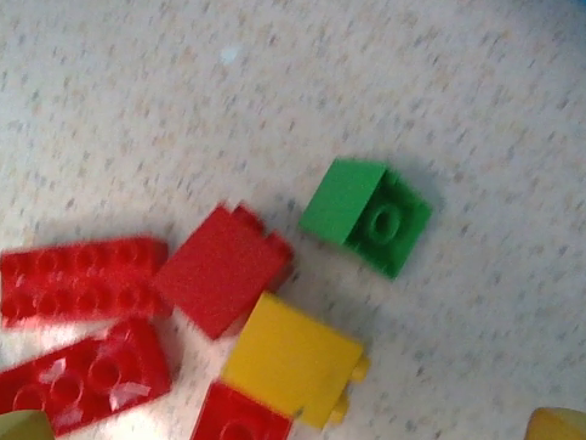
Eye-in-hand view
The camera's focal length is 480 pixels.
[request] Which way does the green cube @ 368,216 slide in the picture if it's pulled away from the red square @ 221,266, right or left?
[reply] right
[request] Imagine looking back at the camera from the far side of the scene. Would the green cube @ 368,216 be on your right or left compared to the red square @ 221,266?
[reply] left
